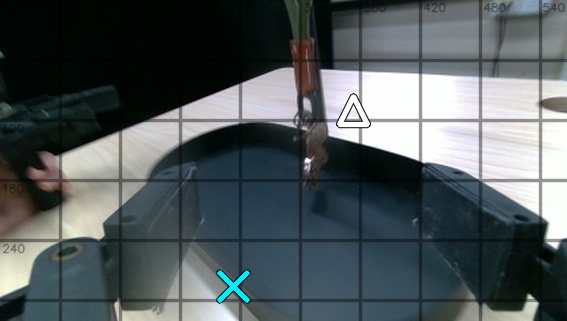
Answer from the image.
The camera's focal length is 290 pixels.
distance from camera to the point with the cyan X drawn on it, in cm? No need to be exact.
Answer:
17
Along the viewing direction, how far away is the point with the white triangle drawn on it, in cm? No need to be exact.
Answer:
41
